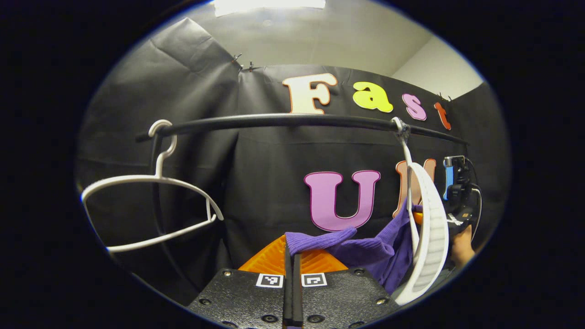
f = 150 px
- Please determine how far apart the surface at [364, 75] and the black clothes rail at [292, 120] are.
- 92.5 cm
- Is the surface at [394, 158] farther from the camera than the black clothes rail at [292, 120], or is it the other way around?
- The surface at [394, 158]
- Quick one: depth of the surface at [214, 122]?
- 15.0 cm
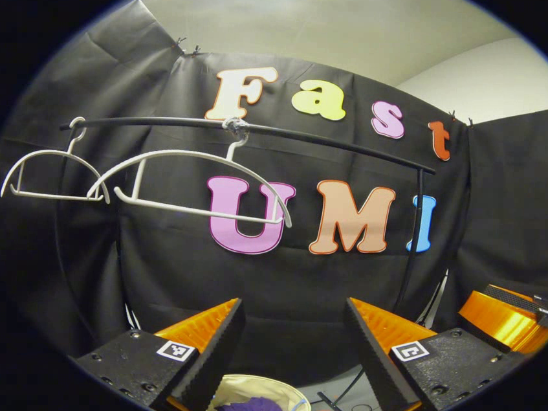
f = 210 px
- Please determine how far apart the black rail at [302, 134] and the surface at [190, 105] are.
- 65.7 cm
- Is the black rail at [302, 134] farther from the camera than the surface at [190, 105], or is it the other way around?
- The surface at [190, 105]
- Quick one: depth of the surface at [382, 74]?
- 170.7 cm
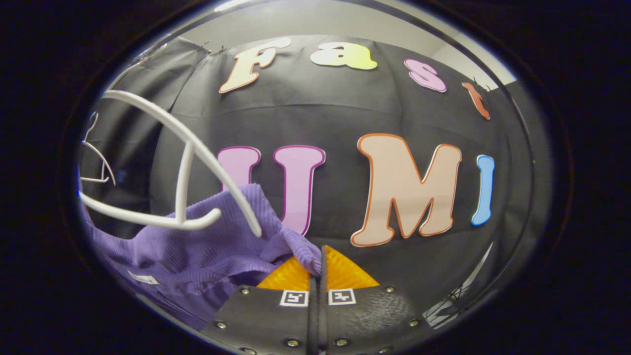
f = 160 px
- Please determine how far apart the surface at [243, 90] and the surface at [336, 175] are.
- 42.9 cm
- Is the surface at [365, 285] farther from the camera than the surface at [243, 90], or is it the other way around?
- The surface at [243, 90]
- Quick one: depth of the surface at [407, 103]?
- 35.0 cm
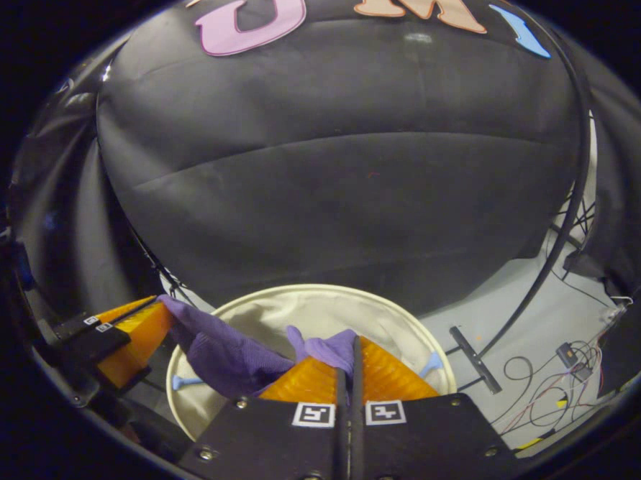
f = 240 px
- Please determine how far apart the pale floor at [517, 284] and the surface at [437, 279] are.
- 58.0 cm
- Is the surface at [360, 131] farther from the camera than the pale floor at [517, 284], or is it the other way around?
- The pale floor at [517, 284]
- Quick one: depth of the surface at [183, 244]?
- 53.9 cm
